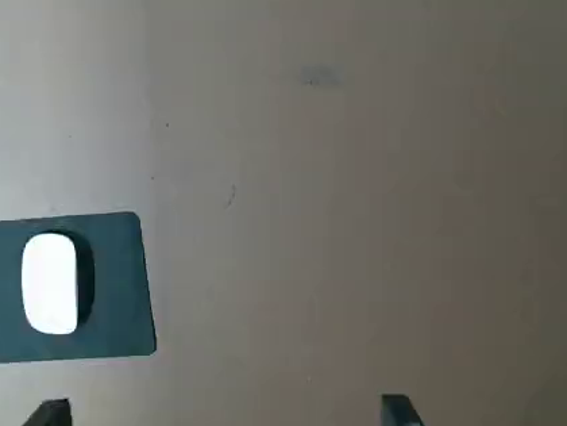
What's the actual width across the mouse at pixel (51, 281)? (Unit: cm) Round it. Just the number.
6
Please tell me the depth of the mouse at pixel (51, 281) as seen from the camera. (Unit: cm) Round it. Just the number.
55
